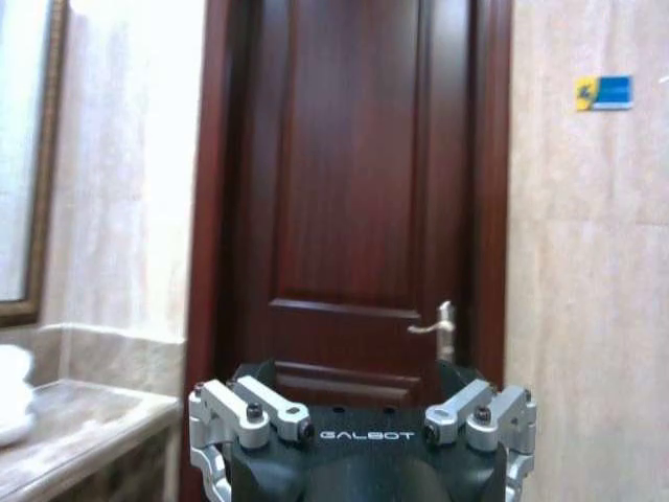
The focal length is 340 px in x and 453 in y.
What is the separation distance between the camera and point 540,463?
0.750 metres

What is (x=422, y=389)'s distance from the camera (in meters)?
0.841
